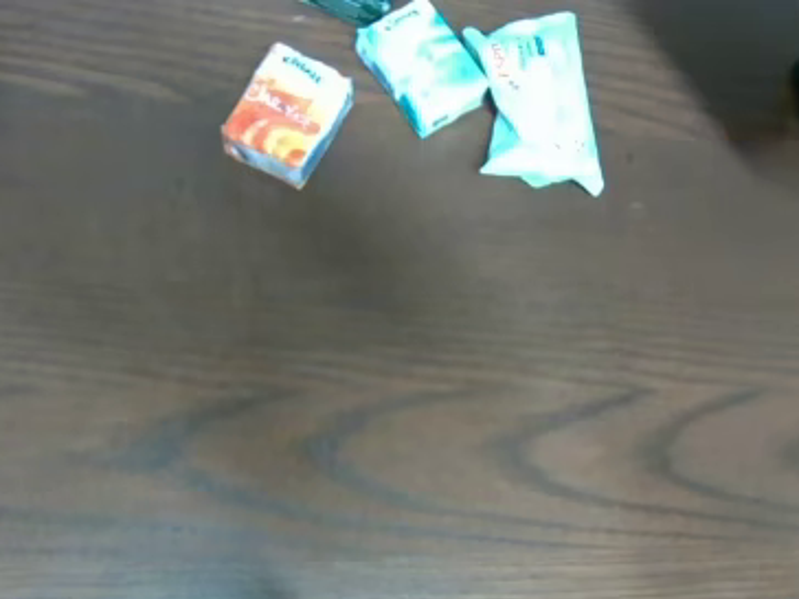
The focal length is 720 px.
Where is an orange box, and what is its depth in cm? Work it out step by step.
Location: (299, 97)
Edge pixels: (257, 168), (319, 62)
Size in pixels = √((319 - 257)² + (168 - 62)²) = 123 px
True size ≈ 7.7 cm
Depth = focal length × true size / size in pixels = 720 × 7.7 / 123 = 45.1 cm
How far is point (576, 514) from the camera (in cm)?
42.7
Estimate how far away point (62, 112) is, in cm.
42.0
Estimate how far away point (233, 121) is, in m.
0.409
